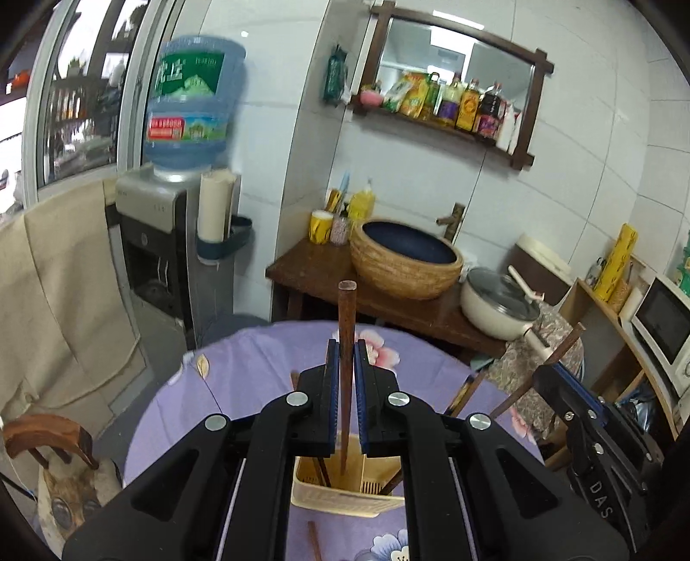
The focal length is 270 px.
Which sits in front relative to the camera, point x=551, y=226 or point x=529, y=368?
Point x=529, y=368.
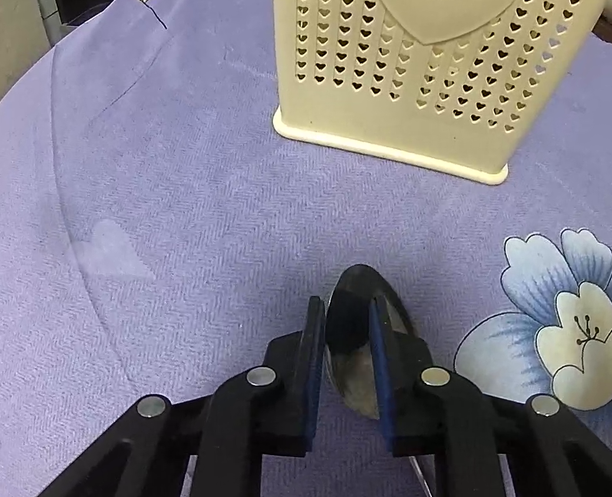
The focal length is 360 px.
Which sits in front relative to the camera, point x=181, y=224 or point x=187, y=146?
Point x=181, y=224.
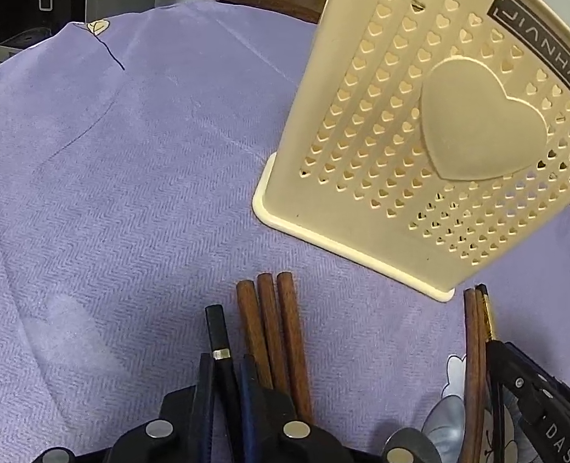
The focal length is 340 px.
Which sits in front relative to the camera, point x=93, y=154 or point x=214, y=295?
Point x=214, y=295.
